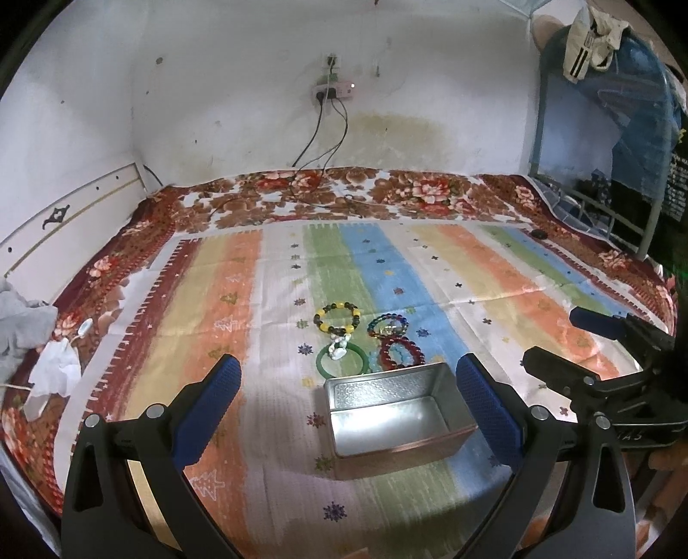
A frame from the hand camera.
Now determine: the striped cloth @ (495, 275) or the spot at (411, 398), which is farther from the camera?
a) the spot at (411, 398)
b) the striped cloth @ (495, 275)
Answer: b) the striped cloth @ (495, 275)
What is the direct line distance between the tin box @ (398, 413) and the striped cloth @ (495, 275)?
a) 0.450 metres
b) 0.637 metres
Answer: a) 0.450 metres
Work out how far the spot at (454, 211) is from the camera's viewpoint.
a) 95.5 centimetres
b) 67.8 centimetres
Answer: a) 95.5 centimetres
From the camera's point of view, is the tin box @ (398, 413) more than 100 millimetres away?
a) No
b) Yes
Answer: b) Yes
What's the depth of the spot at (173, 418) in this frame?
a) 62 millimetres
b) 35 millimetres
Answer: a) 62 millimetres
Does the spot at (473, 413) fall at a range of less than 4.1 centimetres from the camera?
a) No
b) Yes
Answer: a) No
